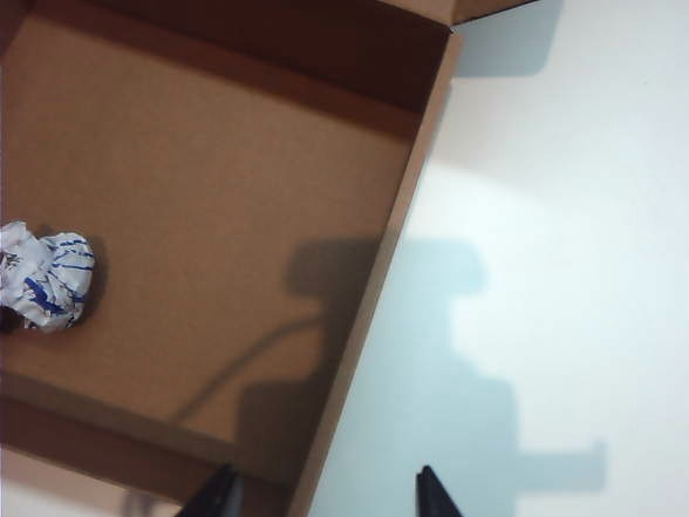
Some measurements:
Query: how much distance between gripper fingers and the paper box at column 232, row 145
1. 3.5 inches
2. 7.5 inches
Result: 2. 7.5 inches
